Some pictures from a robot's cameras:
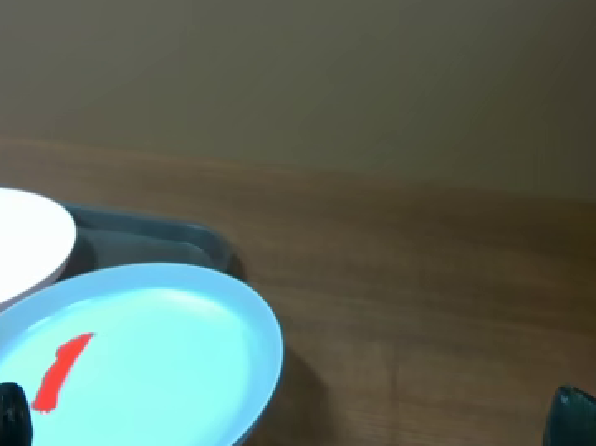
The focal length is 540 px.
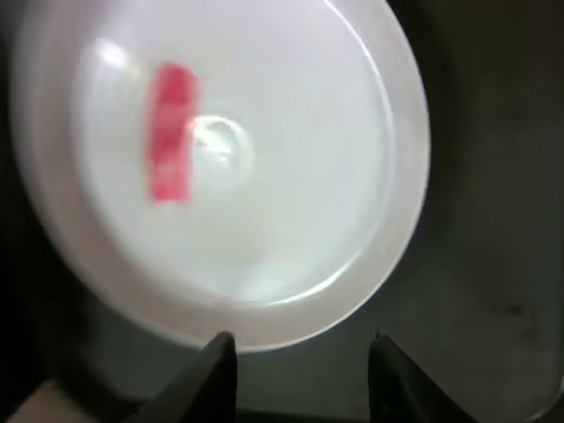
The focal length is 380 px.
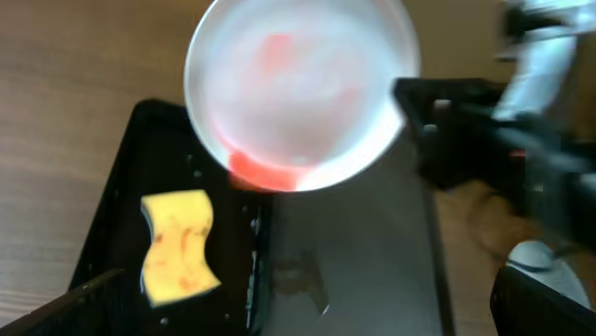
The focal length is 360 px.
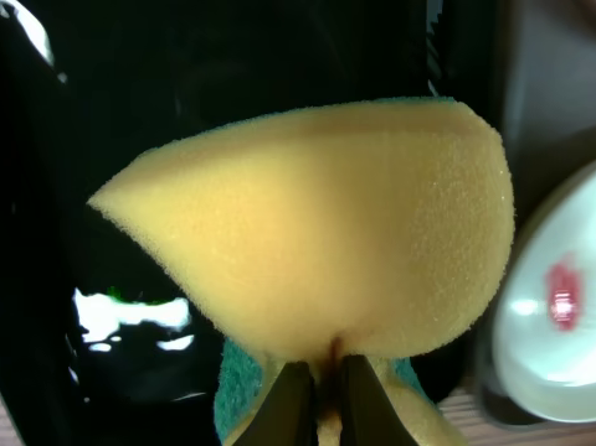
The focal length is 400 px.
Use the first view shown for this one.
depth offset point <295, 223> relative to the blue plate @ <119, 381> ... 18.5 cm
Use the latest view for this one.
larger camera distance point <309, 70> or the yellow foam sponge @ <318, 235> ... point <309, 70>
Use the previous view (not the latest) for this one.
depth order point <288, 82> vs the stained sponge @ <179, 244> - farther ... the stained sponge @ <179, 244>
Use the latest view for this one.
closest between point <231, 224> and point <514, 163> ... point <231, 224>
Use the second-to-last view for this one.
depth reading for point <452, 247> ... 58.4 cm
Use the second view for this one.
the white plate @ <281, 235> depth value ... 18.3 cm
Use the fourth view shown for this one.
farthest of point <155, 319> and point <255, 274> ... point <155, 319>
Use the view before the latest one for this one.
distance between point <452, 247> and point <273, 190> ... 40.9 cm
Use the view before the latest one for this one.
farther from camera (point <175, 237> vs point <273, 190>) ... point <175, 237>
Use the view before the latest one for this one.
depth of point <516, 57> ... 20.6 cm
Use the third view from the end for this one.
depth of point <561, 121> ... 13.7 cm
